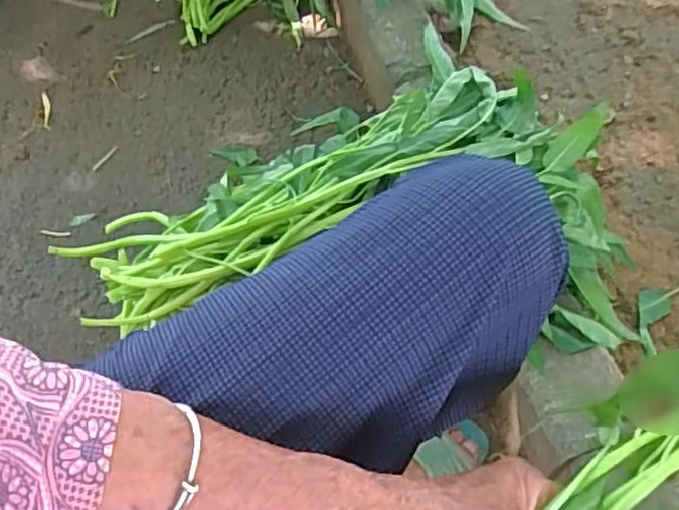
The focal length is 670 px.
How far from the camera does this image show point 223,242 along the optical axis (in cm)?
65.4

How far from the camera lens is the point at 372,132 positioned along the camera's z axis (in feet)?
2.415

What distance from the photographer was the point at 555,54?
1085mm

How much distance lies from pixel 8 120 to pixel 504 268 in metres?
0.931

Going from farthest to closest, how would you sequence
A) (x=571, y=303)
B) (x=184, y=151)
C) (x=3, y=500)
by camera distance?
(x=184, y=151), (x=571, y=303), (x=3, y=500)

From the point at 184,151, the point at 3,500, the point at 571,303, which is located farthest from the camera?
the point at 184,151

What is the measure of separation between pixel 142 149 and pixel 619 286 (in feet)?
2.233

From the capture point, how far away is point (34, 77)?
106.7 centimetres

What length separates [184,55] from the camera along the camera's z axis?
1.113 metres

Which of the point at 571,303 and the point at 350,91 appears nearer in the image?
the point at 571,303

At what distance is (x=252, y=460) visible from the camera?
296mm

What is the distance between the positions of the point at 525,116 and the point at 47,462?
609 mm

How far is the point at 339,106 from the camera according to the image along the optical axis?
103.5 cm

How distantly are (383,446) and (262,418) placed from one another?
6.7 centimetres

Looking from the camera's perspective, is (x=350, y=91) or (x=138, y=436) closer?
(x=138, y=436)

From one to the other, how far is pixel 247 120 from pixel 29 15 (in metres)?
0.472

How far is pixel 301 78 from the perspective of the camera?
1.076 m

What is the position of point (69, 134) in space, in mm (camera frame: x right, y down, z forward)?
(-411, -182, 996)

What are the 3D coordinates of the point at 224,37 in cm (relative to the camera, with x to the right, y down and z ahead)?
(-20.0, -37.2, 114.6)

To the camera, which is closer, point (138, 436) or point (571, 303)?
point (138, 436)

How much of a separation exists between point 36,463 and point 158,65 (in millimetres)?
941

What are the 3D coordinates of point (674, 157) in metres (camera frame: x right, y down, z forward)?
(0.459, -0.134, 0.950)

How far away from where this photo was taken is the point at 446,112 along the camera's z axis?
0.713 meters
